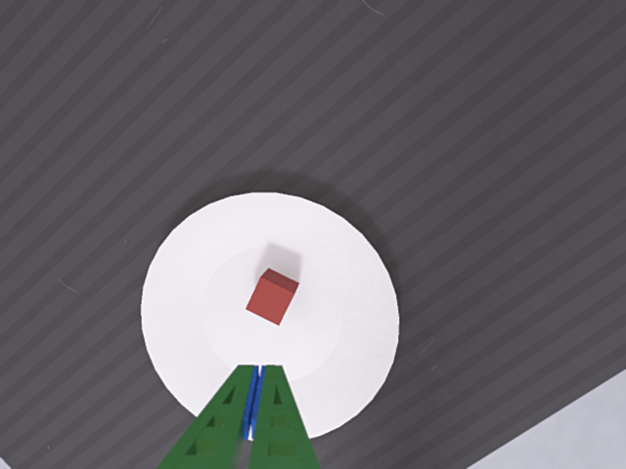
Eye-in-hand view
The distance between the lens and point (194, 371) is 32.4 cm.
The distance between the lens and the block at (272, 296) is 28.4 cm.
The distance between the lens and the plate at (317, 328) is 31.7 cm.
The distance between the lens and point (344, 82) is 29.0 cm.
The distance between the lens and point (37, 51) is 30.8 cm.
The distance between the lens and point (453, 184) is 29.4 cm.
